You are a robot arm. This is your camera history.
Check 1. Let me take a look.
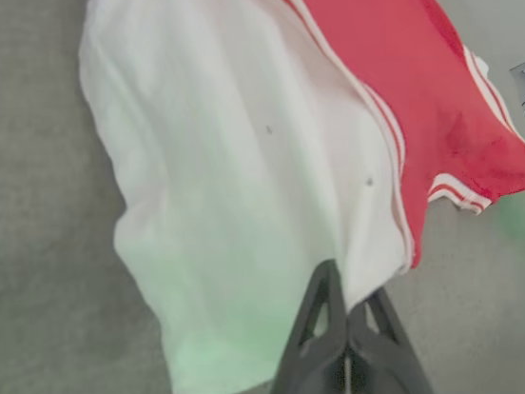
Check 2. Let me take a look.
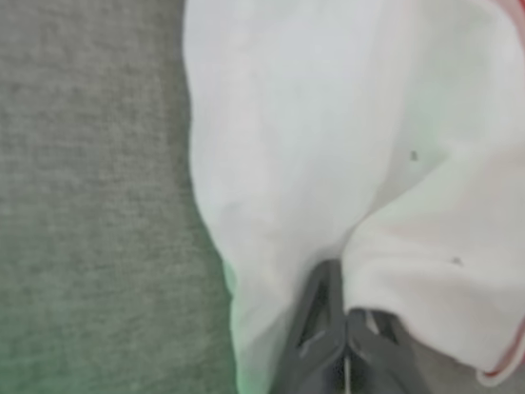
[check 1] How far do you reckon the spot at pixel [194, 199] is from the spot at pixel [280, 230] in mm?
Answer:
32 millimetres
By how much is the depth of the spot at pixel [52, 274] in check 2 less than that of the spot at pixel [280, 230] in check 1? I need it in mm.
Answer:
54 millimetres
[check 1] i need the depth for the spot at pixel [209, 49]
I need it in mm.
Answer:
156 millimetres
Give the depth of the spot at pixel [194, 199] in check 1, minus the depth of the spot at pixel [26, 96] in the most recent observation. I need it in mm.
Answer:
68 millimetres
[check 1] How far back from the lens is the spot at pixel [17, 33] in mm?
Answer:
180 millimetres
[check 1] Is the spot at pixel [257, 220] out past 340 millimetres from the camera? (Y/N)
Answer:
N
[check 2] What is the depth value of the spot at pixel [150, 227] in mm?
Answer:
88 millimetres
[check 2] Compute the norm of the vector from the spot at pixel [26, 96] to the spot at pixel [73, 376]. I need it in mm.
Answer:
45 millimetres
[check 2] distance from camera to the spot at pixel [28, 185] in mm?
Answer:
80 millimetres
